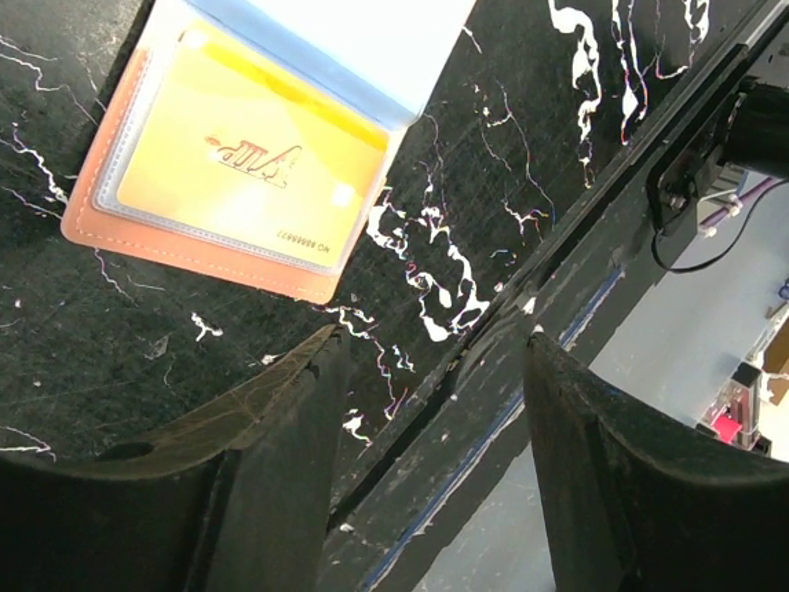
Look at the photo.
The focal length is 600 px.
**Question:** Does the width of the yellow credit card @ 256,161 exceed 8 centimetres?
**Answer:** No.

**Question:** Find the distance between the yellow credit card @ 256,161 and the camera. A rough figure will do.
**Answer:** 19 centimetres.

